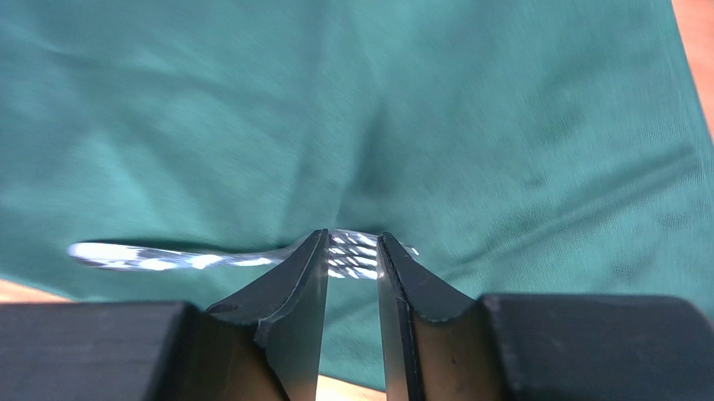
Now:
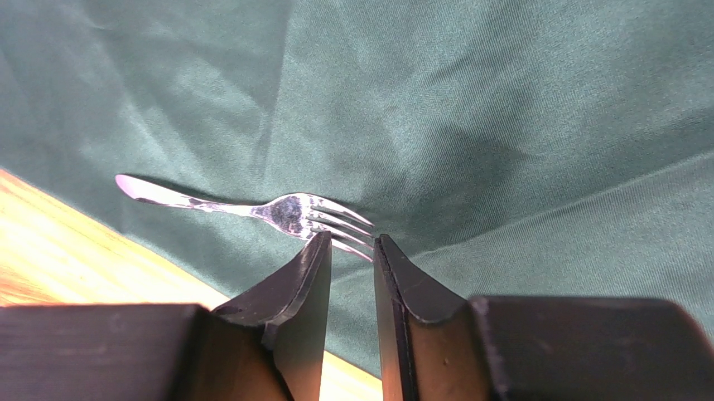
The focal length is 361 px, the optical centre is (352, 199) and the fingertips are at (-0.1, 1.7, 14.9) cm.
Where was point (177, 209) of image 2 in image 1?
[162, 270]
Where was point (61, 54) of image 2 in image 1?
out of view
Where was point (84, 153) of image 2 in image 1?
[11, 206]
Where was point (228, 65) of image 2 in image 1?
[243, 105]
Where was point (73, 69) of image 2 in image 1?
[5, 99]
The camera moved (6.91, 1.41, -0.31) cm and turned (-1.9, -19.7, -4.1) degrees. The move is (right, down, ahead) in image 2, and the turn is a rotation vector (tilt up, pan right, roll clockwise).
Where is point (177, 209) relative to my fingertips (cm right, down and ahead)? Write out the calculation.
Match in image 1: (162, 270)
Lens distortion: small
With the camera's turn undone = (162, 270) rotated by (1.9, 19.7, 4.1) degrees = (298, 243)
Disparity in x = 298 - 177 = 121 px
Pixels from centre = 298 - 352 = -54 px
Depth = (focal length * move right - pixels from centre * move ahead) / disparity = (361 * 6.91 - (-54) * (-0.31)) / 121 = (2494.51 - 16.74) / 121 = 2477.77 / 121 = 20.5 cm
Right of the camera = (x - centre x) * depth / focal length = (177 - 352) * 20.5 / 361 = -9.9 cm
Down from the camera = (y - centre y) * depth / focal length = (209 - 199) * 20.5 / 361 = 0.6 cm
Offset = (right, down, depth) - fingertips = (-9.9, 0.6, 20.5) - (-0.1, 1.7, 14.9) = (-9.8, -1.1, 5.6) cm
Is that point where the fingertips would close? no
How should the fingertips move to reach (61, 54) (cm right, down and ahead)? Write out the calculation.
Match in image 1: out of view, so can't triangulate
Depth by eye ~ 20.5 cm
Right of the camera ~ -16.8 cm
Down from the camera ~ -8.3 cm
Offset = (right, down, depth) - fingertips = (-16.8, -8.3, 20.5) - (-0.1, 1.7, 14.9) = (-16.7, -10.0, 5.6) cm
Is that point where the fingertips would close? no
